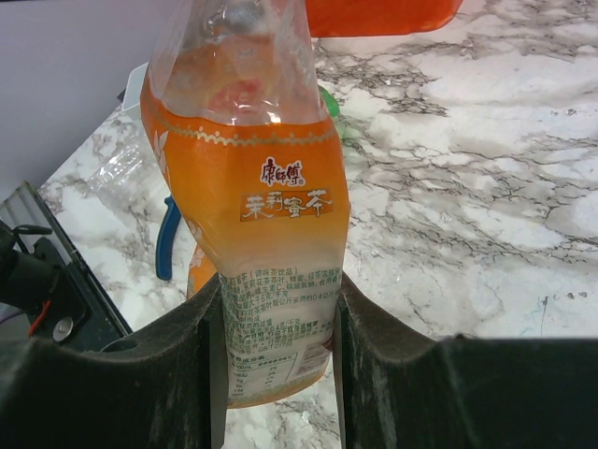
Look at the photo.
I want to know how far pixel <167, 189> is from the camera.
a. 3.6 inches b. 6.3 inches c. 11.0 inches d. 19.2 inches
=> d. 19.2 inches
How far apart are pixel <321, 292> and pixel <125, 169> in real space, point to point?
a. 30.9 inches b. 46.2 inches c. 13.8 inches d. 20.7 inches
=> d. 20.7 inches
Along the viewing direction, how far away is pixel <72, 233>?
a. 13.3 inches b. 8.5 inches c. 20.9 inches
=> c. 20.9 inches
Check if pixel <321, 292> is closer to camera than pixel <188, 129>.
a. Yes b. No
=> b. No
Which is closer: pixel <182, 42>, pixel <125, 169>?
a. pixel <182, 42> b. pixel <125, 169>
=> a. pixel <182, 42>
